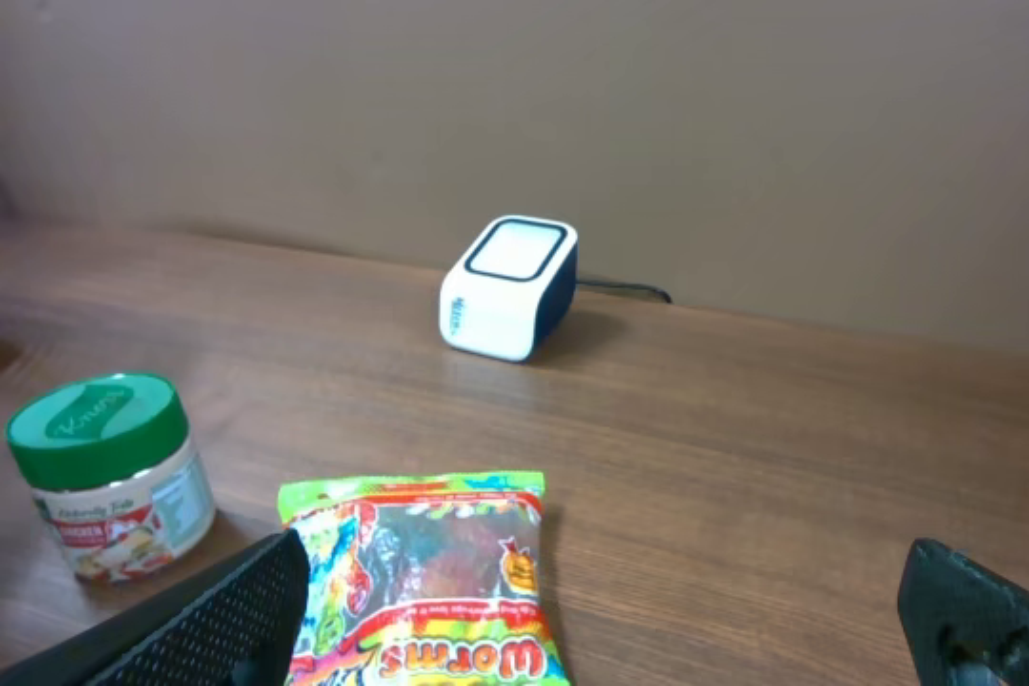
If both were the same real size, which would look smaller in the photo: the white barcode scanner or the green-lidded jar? The white barcode scanner
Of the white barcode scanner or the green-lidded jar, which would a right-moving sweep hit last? The white barcode scanner
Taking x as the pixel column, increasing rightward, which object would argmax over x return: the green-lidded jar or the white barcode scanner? The white barcode scanner
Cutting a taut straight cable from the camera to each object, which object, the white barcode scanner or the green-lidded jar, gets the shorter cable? The green-lidded jar
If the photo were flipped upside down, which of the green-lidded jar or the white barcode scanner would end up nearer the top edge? The green-lidded jar
